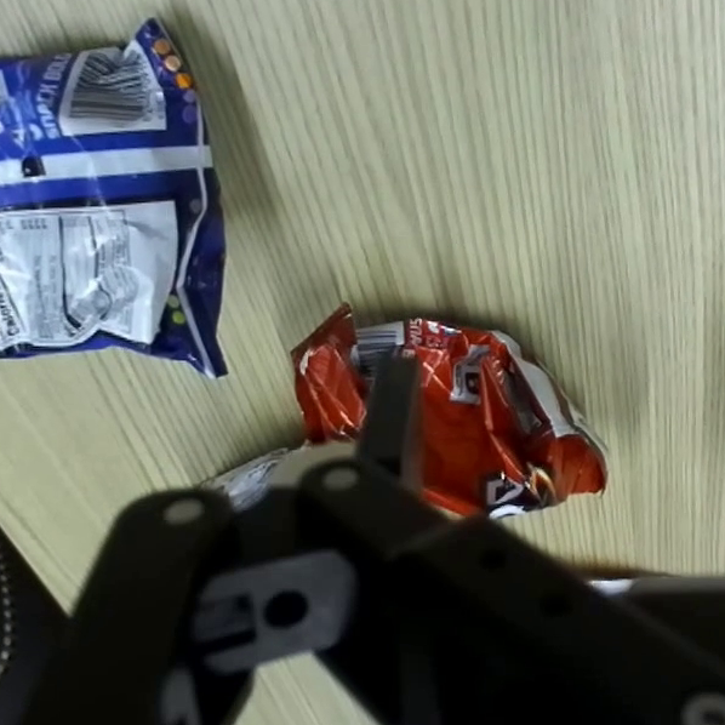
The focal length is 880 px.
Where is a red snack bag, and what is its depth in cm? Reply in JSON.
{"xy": [511, 446], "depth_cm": 33.2}
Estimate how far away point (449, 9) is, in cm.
30.9
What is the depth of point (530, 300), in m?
0.381
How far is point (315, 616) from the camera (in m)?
0.108
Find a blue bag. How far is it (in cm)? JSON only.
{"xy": [30, 155], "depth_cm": 30.6}
